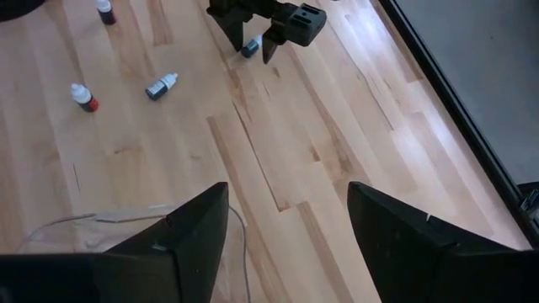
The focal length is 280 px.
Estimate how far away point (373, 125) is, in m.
0.438
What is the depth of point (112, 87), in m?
0.360
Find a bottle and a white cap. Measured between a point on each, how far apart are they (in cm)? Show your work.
Bottle: at (156, 91), depth ≈ 35.6 cm
White cap: at (81, 95), depth ≈ 31.4 cm
Gap in the image plane ≈ 7.2 cm
Depth gap = 35.6 - 31.4 = 4.2 cm
Distance = √(gap in the image plane² + depth gap²) = √(7.2² + 4.2²) = 8.3 cm
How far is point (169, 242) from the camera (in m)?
0.061
